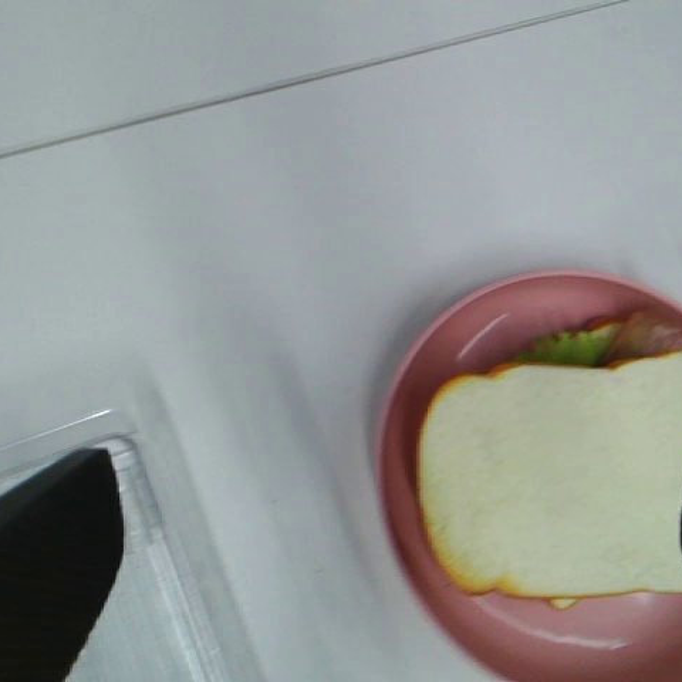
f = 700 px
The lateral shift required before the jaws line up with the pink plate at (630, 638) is 12 cm to the right.
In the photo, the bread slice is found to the right of the gripper.
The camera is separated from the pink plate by 35 cm.
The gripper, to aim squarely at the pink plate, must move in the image down.
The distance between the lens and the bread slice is 32 cm.
